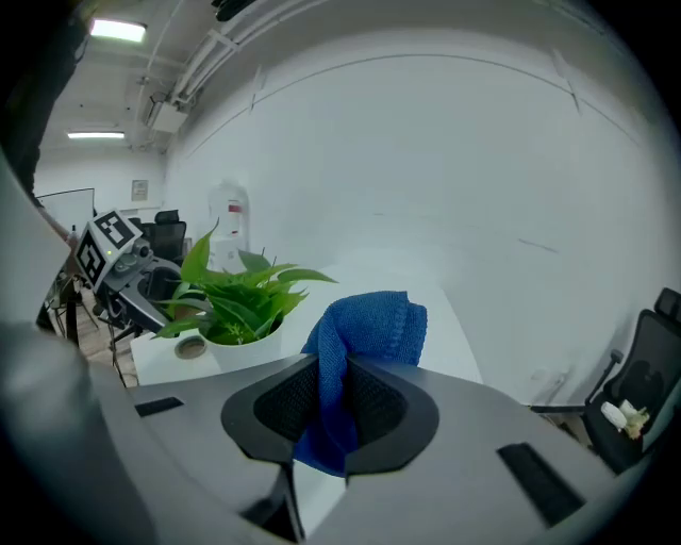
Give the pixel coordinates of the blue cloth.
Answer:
[368, 330]

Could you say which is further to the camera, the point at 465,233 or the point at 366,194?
the point at 366,194

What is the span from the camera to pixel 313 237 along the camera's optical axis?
977 mm

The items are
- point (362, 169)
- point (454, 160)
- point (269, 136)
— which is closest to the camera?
point (454, 160)

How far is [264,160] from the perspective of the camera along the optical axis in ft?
3.321

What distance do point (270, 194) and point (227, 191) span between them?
386 millimetres

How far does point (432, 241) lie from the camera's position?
0.698 m

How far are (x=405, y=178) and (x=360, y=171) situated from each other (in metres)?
0.238

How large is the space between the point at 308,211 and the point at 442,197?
2.428ft

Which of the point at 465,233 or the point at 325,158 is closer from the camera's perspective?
the point at 465,233

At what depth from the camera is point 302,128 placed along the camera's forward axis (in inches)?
32.53

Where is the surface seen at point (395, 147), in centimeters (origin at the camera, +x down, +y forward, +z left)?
(-62.0, 65.3, -28.0)

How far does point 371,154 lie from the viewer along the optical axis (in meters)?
0.711

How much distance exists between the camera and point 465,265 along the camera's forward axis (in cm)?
64.9

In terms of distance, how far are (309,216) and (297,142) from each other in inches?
20.55

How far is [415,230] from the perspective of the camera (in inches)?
28.43

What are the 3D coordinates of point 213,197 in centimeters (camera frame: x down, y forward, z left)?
(-59.6, 101.4, 98.4)

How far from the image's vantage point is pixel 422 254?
0.732 m
